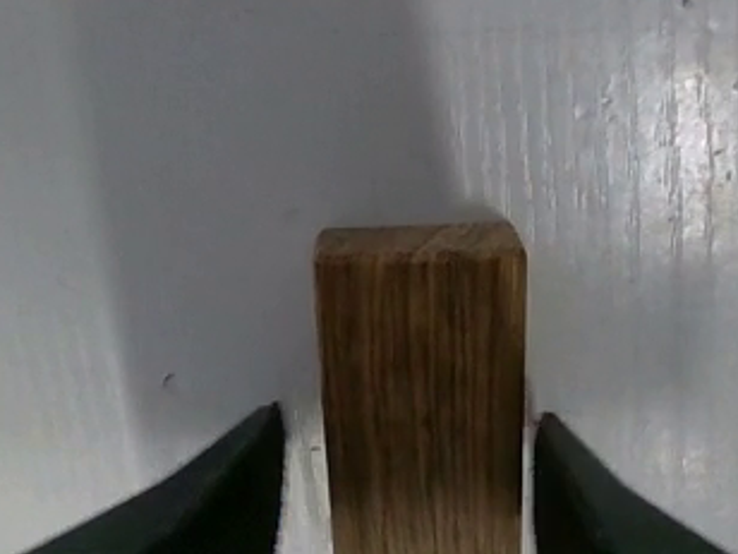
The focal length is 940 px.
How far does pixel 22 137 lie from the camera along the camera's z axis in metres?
0.139

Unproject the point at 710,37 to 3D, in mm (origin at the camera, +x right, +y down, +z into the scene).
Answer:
(49, -34, 131)

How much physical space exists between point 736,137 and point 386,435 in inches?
2.68

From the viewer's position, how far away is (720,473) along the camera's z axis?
157 millimetres

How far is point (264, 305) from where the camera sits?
0.484 ft

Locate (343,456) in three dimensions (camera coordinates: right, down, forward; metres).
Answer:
(-0.004, 0.027, 0.140)

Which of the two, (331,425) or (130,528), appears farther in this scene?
(331,425)

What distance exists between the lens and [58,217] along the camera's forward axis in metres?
0.143

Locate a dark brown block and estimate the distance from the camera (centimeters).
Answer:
[422, 387], 13.5 centimeters

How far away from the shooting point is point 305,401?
0.153 m

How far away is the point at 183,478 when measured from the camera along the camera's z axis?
11.5cm

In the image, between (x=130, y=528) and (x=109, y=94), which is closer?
(x=130, y=528)

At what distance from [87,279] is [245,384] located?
2.9cm

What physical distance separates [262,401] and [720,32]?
0.090m

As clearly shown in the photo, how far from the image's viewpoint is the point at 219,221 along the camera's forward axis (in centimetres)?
14.3

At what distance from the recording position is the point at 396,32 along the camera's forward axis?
0.133m

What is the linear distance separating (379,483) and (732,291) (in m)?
0.063
